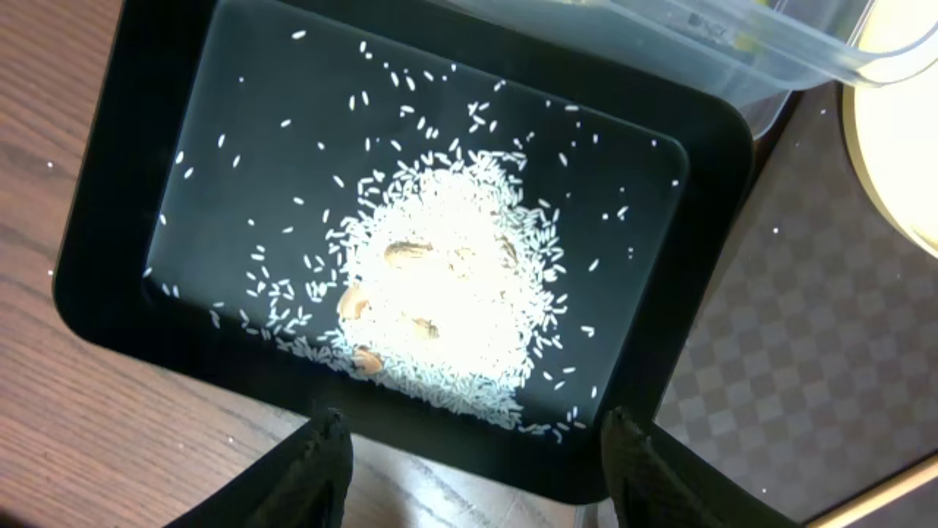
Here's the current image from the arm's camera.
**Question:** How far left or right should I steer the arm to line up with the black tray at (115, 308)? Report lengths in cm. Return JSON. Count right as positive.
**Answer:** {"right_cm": -17}

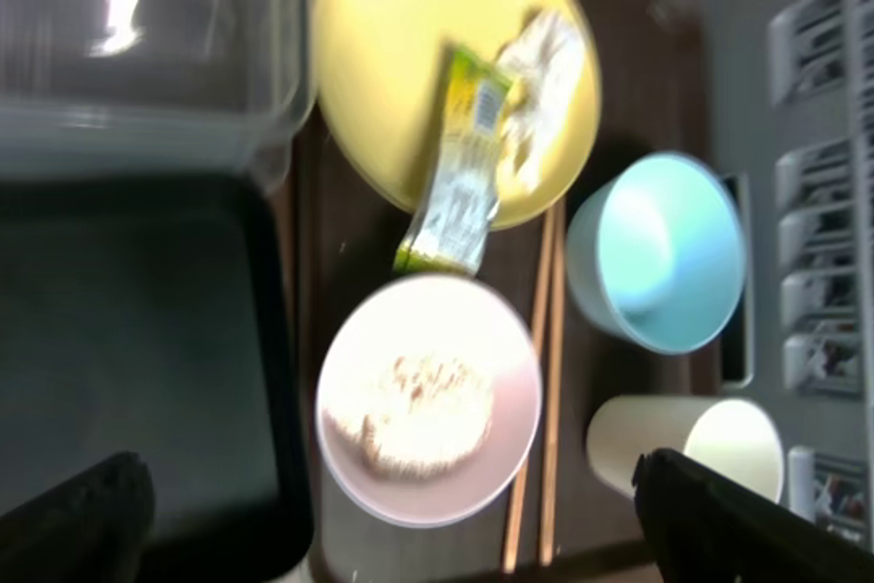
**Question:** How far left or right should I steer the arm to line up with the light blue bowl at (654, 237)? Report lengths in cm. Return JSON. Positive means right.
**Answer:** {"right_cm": 18}

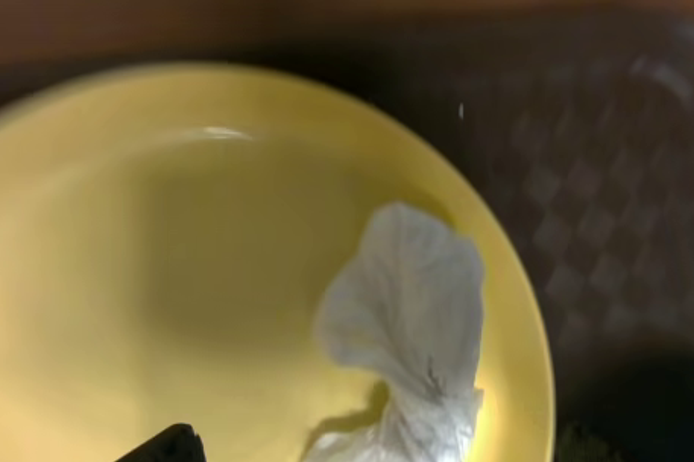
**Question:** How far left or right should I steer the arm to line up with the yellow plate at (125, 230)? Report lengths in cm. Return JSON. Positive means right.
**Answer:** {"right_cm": -7}

